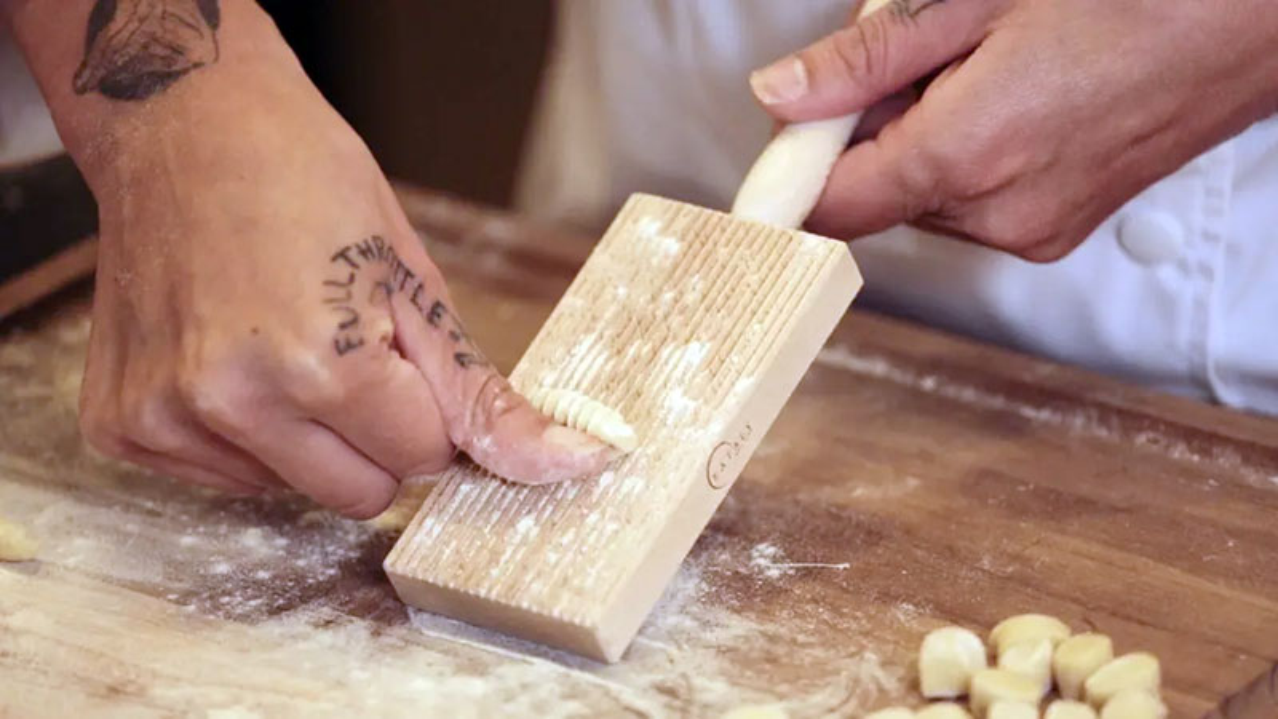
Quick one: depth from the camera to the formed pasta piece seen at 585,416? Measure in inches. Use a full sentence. In this image, the depth of the formed pasta piece seen at 585,416 is roughly 22.8 in.
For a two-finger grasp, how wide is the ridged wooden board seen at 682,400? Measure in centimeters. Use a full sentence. The span of the ridged wooden board seen at 682,400 from edge to edge is 5.7 cm.
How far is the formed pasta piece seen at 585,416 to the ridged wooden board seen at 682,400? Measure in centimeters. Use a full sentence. The estimated distance from the ridged wooden board seen at 682,400 to the formed pasta piece seen at 585,416 is 2.4 cm.
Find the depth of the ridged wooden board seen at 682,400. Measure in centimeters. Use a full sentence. In camera coordinates, the ridged wooden board seen at 682,400 has a depth of 58.5 cm.
